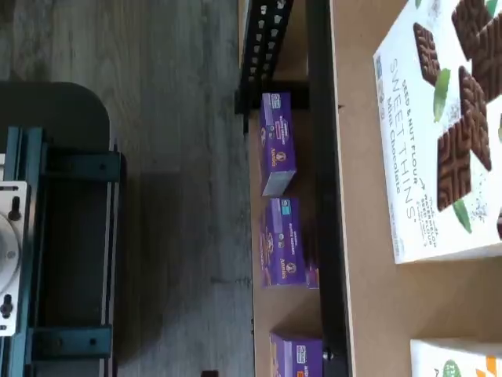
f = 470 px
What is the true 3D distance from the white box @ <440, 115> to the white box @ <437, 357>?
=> approximately 4.9 inches
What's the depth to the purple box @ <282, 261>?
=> approximately 28.7 inches
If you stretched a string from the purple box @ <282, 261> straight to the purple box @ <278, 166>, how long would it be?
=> approximately 6.0 inches
